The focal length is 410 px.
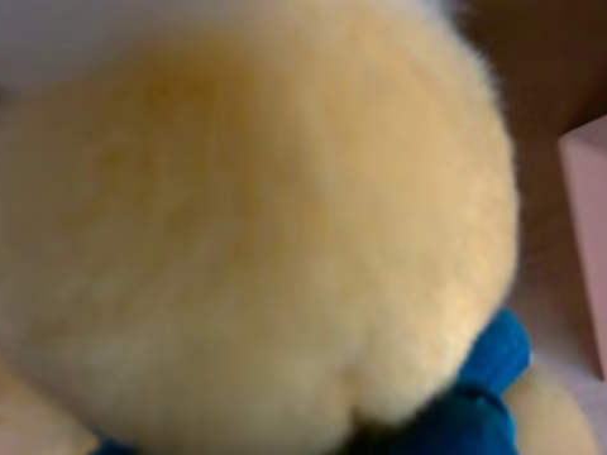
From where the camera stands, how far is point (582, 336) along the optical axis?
25.0 centimetres

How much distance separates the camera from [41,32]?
0.162 m

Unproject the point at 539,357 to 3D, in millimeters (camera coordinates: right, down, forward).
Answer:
(146, 80, 255)

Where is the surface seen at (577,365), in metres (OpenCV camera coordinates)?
(0.174, 0.088, 0.261)

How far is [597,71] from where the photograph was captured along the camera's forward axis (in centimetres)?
18.0

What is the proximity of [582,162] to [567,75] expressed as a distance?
39mm

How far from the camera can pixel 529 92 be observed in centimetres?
18.3

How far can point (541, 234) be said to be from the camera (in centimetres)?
21.6

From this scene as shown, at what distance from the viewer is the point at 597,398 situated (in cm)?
27.5

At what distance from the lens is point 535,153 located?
19.6 centimetres

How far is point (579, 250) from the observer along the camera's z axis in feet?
0.729

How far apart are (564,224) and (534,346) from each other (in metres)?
0.083

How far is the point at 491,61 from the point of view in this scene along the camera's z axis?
0.176 m

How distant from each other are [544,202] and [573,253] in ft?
0.127

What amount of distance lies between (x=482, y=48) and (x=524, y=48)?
0.018m

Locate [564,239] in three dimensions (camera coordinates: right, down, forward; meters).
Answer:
(0.138, 0.006, 0.218)

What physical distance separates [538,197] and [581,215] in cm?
2.5
